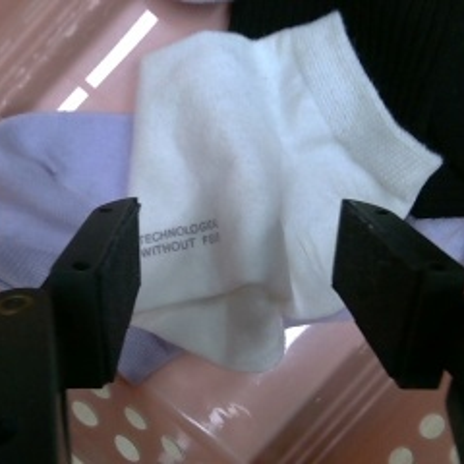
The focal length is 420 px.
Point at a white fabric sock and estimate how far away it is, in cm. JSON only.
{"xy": [269, 138], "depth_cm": 12.5}
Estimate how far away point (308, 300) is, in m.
0.129
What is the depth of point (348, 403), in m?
0.157
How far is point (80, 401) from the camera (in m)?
0.119
